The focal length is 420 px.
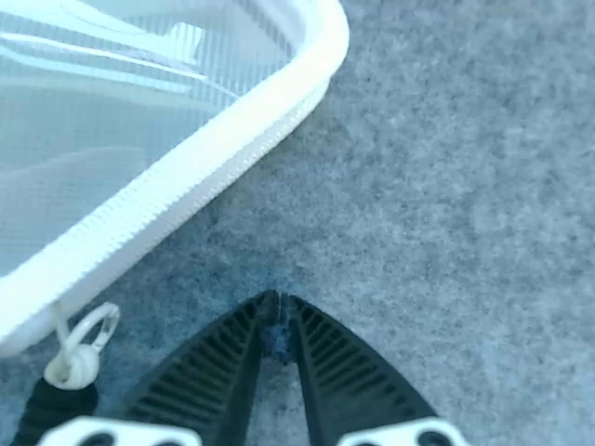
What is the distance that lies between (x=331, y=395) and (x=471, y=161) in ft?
0.265

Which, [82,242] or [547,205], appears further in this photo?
[547,205]

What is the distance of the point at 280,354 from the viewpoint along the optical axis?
4.47 inches

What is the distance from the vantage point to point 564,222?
12.5 centimetres

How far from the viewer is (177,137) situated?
0.128 m

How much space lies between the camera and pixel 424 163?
127 mm

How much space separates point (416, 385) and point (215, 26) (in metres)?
0.125

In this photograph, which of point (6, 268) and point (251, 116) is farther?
point (6, 268)

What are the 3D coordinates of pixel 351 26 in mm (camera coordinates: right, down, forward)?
(13, -61, 130)

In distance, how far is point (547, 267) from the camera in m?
0.124

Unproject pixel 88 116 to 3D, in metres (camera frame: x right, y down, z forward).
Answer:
(-0.068, -0.033, 0.129)

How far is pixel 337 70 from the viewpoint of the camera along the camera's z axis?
0.129 metres

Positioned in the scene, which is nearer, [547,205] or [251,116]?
[251,116]

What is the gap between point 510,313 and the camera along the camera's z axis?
4.88 inches

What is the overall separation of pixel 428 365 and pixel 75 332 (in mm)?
99

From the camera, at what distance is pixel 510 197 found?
0.126 m

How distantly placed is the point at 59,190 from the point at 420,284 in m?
0.113

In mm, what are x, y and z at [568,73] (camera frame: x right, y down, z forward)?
(78, -45, 127)

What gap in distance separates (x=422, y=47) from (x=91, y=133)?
0.105m

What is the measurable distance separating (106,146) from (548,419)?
0.507 ft

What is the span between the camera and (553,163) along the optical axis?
12.6cm
